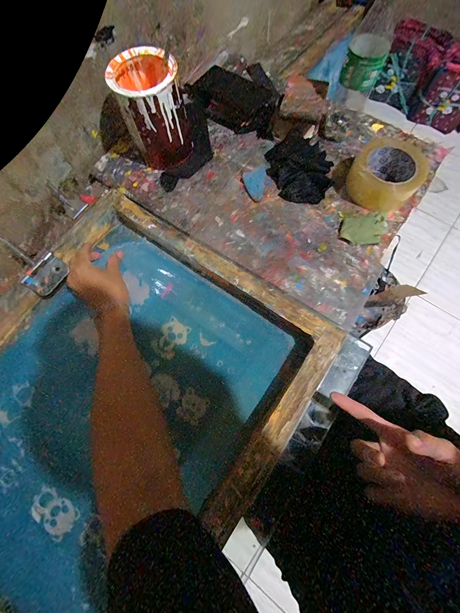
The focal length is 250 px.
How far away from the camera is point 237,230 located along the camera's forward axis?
44.8 cm

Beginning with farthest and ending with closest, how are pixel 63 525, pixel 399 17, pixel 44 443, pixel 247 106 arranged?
pixel 399 17
pixel 247 106
pixel 44 443
pixel 63 525

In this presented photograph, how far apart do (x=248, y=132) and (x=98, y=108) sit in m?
0.283

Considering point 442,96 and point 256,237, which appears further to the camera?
point 442,96

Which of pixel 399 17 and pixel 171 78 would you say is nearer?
pixel 171 78

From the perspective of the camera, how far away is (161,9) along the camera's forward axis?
0.442m

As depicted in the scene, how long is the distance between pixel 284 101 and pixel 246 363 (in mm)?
445

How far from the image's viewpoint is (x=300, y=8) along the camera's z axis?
70.0 cm

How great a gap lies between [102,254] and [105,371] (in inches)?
7.88

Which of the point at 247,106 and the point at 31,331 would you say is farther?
the point at 247,106

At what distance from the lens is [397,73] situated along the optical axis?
1096 mm

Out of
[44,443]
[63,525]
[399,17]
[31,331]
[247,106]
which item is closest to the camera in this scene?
[63,525]

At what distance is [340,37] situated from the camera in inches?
28.90

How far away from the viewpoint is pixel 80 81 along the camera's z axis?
1.391ft

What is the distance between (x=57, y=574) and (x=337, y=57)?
1274 mm

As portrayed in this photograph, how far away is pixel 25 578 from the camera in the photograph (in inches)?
12.16

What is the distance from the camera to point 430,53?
1.063 metres

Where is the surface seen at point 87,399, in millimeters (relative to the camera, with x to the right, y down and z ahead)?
(-205, 134, 368)

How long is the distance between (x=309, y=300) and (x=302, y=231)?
128 millimetres

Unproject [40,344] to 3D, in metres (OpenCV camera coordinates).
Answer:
(-0.292, 0.059, 0.393)

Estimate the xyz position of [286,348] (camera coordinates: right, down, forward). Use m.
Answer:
(0.085, 0.063, 0.384)

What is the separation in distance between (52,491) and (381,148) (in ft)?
2.347

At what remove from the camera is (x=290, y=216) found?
45.5 centimetres
